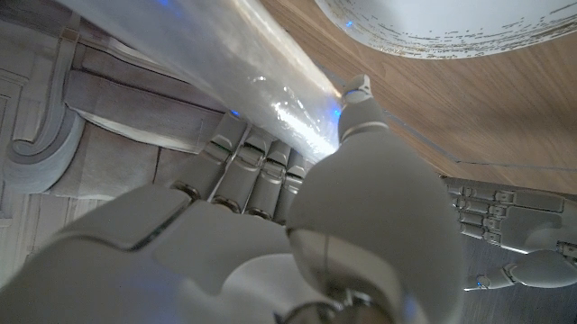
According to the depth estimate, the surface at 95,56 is 45 centimetres from the camera.
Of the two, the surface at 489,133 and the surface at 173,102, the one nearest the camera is the surface at 489,133.
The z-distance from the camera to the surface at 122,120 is 49 centimetres.
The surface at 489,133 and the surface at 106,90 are 83 centimetres apart.
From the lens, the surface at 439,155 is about 61 centimetres away.
